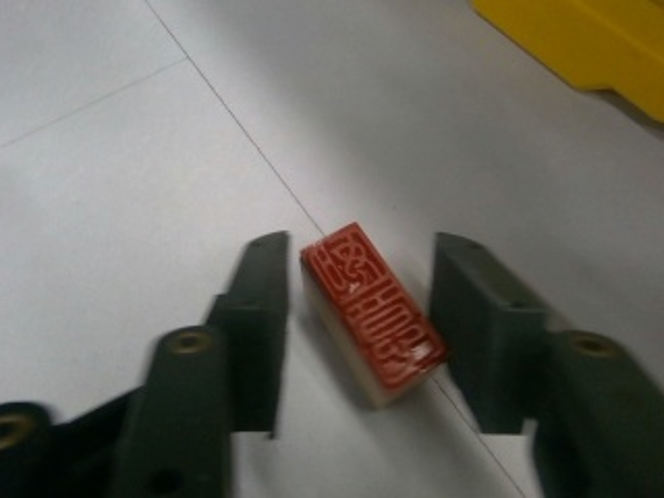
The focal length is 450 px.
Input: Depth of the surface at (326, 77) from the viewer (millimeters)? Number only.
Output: 153
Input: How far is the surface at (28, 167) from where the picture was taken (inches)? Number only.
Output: 5.5
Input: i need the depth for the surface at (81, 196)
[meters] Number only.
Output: 0.135
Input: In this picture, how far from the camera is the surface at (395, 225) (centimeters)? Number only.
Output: 12.8
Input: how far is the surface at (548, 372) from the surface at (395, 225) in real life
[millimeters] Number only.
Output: 68
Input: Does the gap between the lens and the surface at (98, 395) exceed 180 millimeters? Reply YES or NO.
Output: NO.
